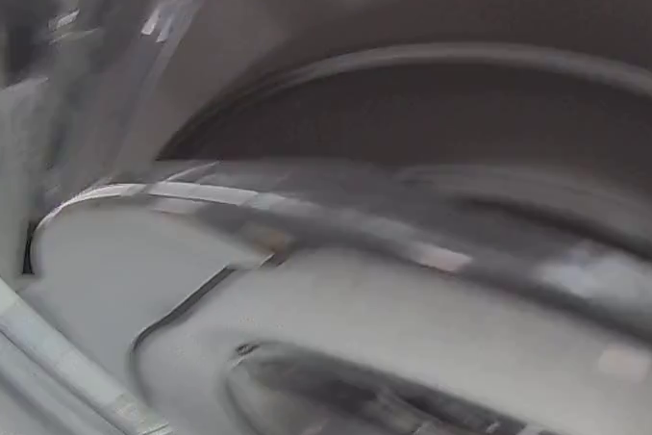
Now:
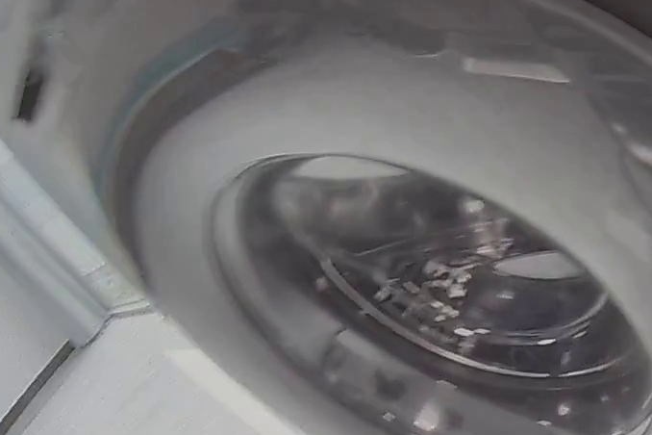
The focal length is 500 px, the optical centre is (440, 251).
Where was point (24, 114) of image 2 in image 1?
[30, 269]
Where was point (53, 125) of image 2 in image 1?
[61, 276]
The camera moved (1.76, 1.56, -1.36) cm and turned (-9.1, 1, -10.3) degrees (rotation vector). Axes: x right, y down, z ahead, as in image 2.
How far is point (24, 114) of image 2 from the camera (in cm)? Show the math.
In image 1: (30, 269)
Lens distortion: too large to triangulate
Depth ≈ 31.5 cm
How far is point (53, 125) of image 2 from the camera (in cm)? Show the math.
In image 1: (61, 276)
Lens distortion: too large to triangulate
Depth ≈ 30.9 cm
